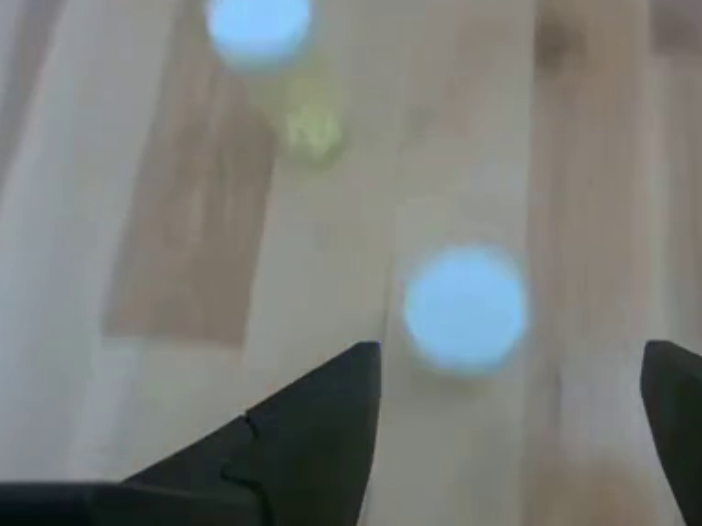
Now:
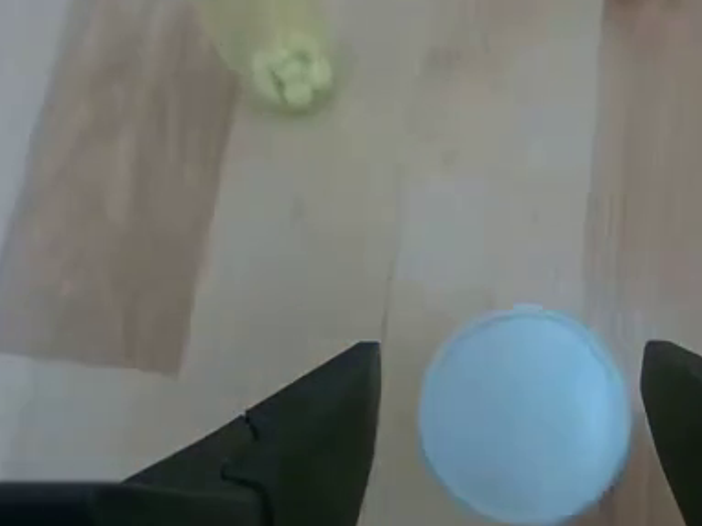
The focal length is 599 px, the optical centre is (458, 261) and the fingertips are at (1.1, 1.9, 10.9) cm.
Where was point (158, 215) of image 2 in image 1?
[224, 239]
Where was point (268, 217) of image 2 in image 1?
[302, 237]
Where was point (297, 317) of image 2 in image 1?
[324, 309]
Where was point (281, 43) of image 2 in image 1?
[307, 113]
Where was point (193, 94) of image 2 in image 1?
[244, 154]
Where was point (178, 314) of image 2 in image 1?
[241, 308]
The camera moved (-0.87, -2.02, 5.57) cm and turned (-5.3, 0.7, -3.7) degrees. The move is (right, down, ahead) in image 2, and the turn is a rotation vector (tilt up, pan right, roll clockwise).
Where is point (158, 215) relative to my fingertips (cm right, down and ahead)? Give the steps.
In image 1: (224, 239)
Lens distortion: small
Without the rotation = (224, 239) rotated by (5.3, -0.7, 3.7) degrees = (217, 167)
Disparity in x = 217 - 158 = 59 px
Pixels from centre = 217 - 458 = -241 px
Depth = (focal length * move right - pixels from centre * move ahead) / disparity = (599 * (-0.87) - (-241) * 5.57) / 59 = (-521.13 - (-1342.37)) / 59 = 821.24 / 59 = 13.9 cm
Right of the camera = (x - centre x) * depth / focal length = (158 - 458) * 13.9 / 599 = -7.0 cm
Down from the camera = (y - centre y) * depth / focal length = (215 - 261) * 13.9 / 599 = -1.1 cm
From the fingertips = (right, down, depth) - fingertips = (-7.0, -1.1, 13.9) - (1.1, 1.9, 10.9) = (-8.1, -3.0, 3.0) cm
Between the fingers? no
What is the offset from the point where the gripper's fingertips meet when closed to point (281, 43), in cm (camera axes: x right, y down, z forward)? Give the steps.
In image 1: (307, 113)
Lens distortion: small
Without the rotation = (307, 113) rotated by (5.3, -0.7, 3.7) degrees = (307, 42)
Disparity in x = 307 - 281 = 26 px
Pixels from centre = 307 - 458 = -151 px
Depth = (focal length * move right - pixels from centre * move ahead) / disparity = (599 * (-0.87) - (-151) * 5.57) / 26 = (-521.13 - (-841.07)) / 26 = 319.94 / 26 = 12.3 cm
Right of the camera = (x - centre x) * depth / focal length = (281 - 458) * 12.3 / 599 = -3.6 cm
Down from the camera = (y - centre y) * depth / focal length = (43 - 261) * 12.3 / 599 = -4.5 cm
From the fingertips = (right, down, depth) - fingertips = (-3.6, -4.5, 12.3) - (1.1, 1.9, 10.9) = (-4.7, -6.4, 1.4) cm
Between the fingers? no
